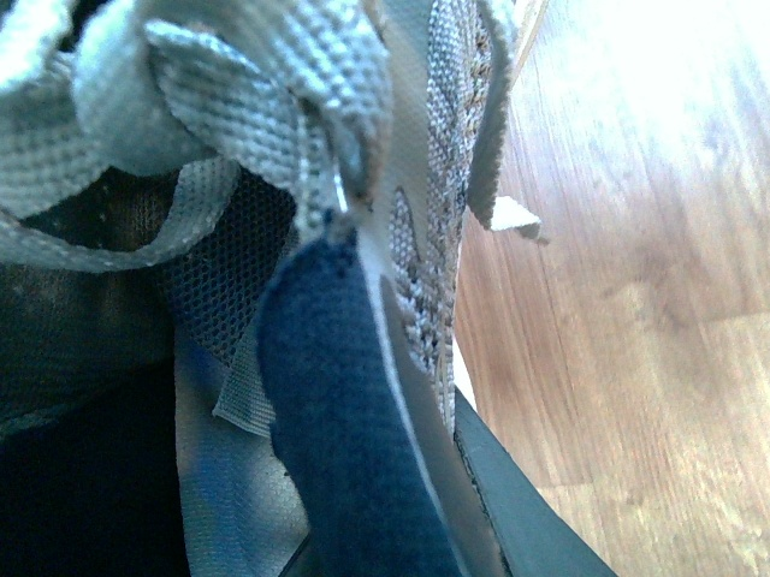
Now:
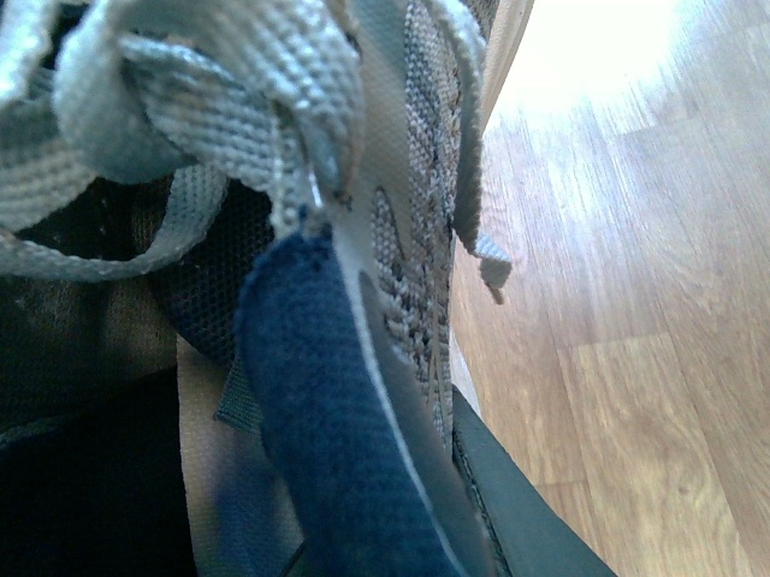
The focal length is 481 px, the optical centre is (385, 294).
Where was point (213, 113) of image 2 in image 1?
moved
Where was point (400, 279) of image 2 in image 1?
moved
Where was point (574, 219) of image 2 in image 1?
[578, 123]
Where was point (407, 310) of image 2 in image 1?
moved
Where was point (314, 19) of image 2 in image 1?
moved
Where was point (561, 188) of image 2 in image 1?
[563, 86]
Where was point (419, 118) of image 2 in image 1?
moved
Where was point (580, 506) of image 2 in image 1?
[582, 443]
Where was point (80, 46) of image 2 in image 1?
moved
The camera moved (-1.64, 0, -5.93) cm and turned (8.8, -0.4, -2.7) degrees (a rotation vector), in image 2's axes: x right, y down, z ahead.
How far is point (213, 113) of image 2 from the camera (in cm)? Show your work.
Match in image 1: it moved, so can't triangulate
Estimated depth ~ 6.1 cm
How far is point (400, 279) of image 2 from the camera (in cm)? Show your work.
Match in image 1: it moved, so can't triangulate
Estimated depth ~ 7.1 cm
